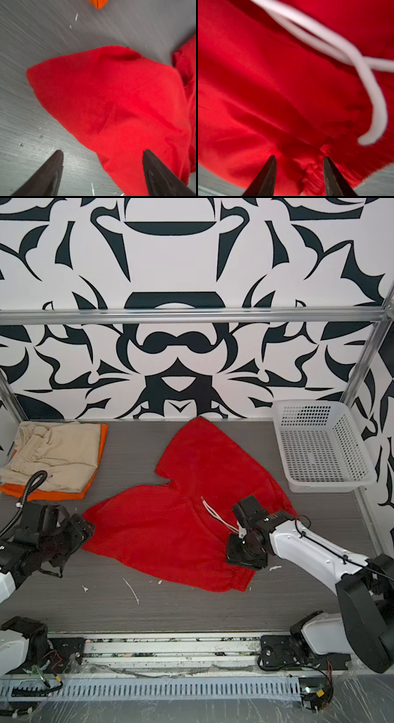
Give me the range from the camera to the spot at pixel column 227, row 20.
a. 7.6 cm
b. 15.8 cm
Answer:
a.
Give me the range from the camera to the spot at pixel column 353, row 12.
a. 4.3 cm
b. 6.3 cm
Answer:
b.
Give me the range from the camera to the spot at pixel column 212, row 13.
a. 7.6 cm
b. 16.2 cm
Answer:
a.
Give me the range from the camera to the spot at pixel column 223, row 32.
a. 37.3 cm
b. 13.3 cm
c. 22.2 cm
d. 7.9 cm
Answer:
d.
Give me the range from the camera to the spot at pixel column 216, row 178.
a. 22.6 cm
b. 46.9 cm
Answer:
a.
Give me the range from the camera to the spot at pixel column 324, row 134.
a. 21.0 cm
b. 4.6 cm
c. 2.2 cm
d. 9.9 cm
Answer:
d.
